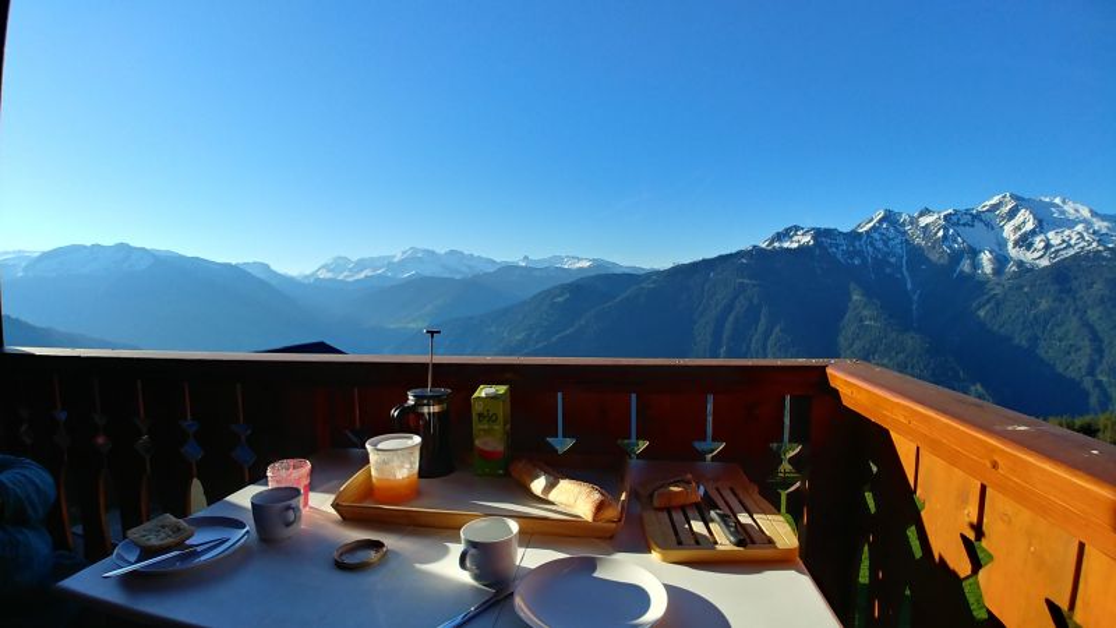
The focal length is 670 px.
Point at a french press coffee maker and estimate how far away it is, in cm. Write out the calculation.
Position in the image: (428, 422)
Edges: (423, 330), (433, 476)
Apparent span = √((433 - 423)² + (476 - 330)²) = 146 px
Actual span ≈ 29.2 cm
Depth = focal length · actual span / apparent span = 670 · 29.2 / 146 = 134.0 cm
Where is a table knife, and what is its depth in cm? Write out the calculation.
Position in the image: (165, 557)
Edges: (101, 575), (228, 537)
Apparent span = √((228 - 101)² + (575 - 537)²) = 133 px
Actual span ≈ 19.9 cm
Depth = focal length · actual span / apparent span = 670 · 19.9 / 133 = 100.2 cm
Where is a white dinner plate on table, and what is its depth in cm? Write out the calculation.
Position in the image: (191, 558)
Edges: (119, 564), (247, 528)
Apparent span = √((247 - 119)² + (564 - 528)²) = 133 px
Actual span ≈ 20.8 cm
Depth = focal length · actual span / apparent span = 670 · 20.8 / 133 = 104.8 cm
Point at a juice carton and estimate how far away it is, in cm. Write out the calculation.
Position in the image: (491, 429)
Edges: (490, 475), (494, 385)
Apparent span = √((494 - 490)² + (475 - 385)²) = 90 px
Actual span ≈ 17.9 cm
Depth = focal length · actual span / apparent span = 670 · 17.9 / 90 = 133.3 cm
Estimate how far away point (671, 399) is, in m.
1.52
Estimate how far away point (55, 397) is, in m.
1.77
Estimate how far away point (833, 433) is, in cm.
144.6
